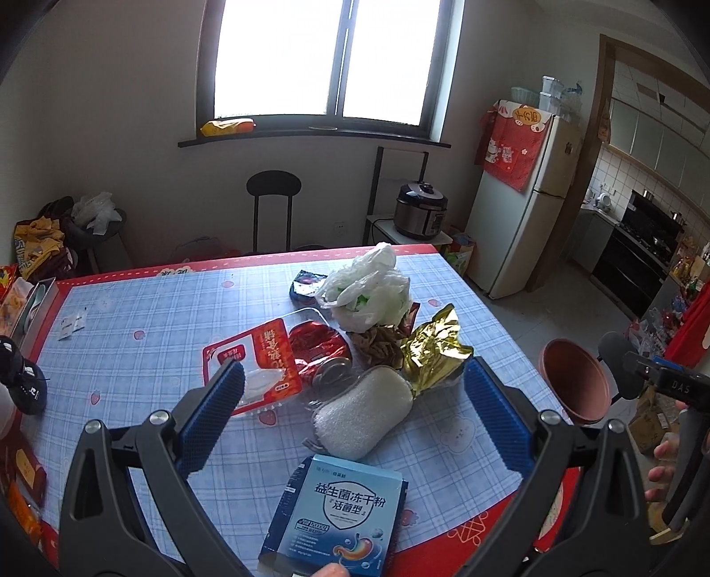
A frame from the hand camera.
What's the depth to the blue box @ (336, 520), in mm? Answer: Approx. 215 mm
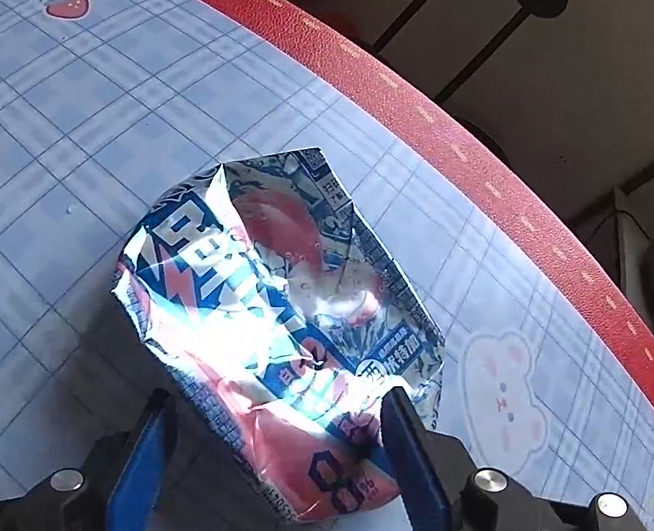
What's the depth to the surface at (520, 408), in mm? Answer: Approx. 186 mm
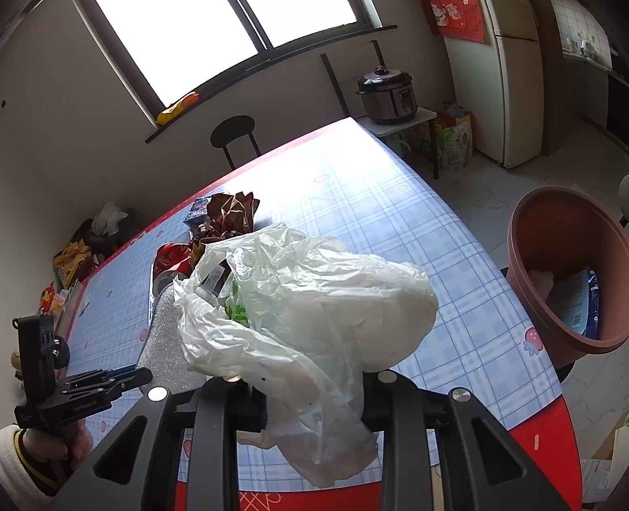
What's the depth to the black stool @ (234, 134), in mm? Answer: Approx. 1059 mm
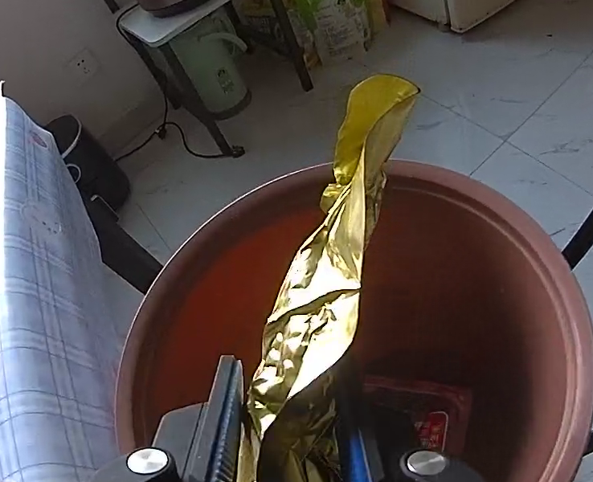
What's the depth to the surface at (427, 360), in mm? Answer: Approx. 404 mm
